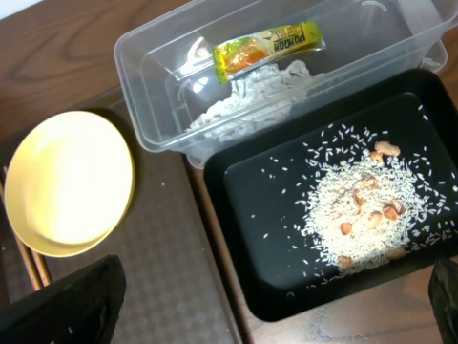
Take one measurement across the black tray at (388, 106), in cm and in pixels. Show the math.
Real span ≈ 20.0 cm
Edge pixels: (323, 107), (387, 280)
Apparent span = √((387 − 323)² + (280 − 107)²) = 184 px
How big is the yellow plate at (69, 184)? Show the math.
Real span ≈ 18.5 cm
Edge pixels: (17, 235), (119, 133)
Apparent span = √((119 − 17)² + (235 − 133)²) = 144 px
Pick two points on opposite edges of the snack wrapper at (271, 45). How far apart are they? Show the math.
Real span ≈ 13.3 cm
Edge pixels: (214, 66), (319, 29)
Apparent span = √((319 − 214)² + (66 − 29)²) = 111 px
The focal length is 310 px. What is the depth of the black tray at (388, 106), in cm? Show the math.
Distance from the camera = focal length × real span ÷ apparent span = 310 × 20.0 ÷ 184 = 33.7 cm
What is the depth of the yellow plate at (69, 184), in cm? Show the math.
Distance from the camera = focal length × real span ÷ apparent span = 310 × 18.5 ÷ 144 = 39.8 cm
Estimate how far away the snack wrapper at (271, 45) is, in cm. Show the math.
Distance from the camera = focal length × real span ÷ apparent span = 310 × 13.3 ÷ 111 = 37.1 cm
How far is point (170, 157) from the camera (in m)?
0.40
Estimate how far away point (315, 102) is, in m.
0.34
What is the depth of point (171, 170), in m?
0.39
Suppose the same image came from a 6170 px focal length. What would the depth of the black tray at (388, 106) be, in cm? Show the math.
Distance from the camera = focal length × real span ÷ apparent span = 6170 × 20.0 ÷ 184 = 670.7 cm
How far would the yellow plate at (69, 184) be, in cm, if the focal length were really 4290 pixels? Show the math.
Distance from the camera = focal length × real span ÷ apparent span = 4290 × 18.5 ÷ 144 = 551.1 cm
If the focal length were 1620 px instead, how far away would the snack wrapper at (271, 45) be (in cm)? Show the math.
Distance from the camera = focal length × real span ÷ apparent span = 1620 × 13.3 ÷ 111 = 194.1 cm
